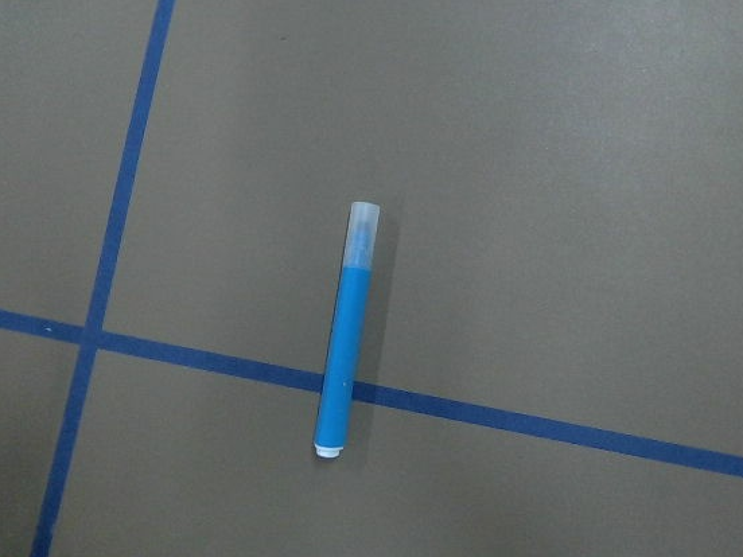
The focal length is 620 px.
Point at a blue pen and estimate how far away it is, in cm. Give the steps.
Location: (331, 424)
Endpoints: (327, 456), (365, 202)
Size in the image = sqrt((365 - 327)^2 + (456 - 202)^2) = 257 px
Real size: about 13.3 cm
Distance from the camera = focal length * real size / size in the image = 620 * 13.3 / 257 = 32.1 cm
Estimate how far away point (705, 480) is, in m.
0.32
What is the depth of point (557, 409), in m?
0.33
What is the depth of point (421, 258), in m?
0.34
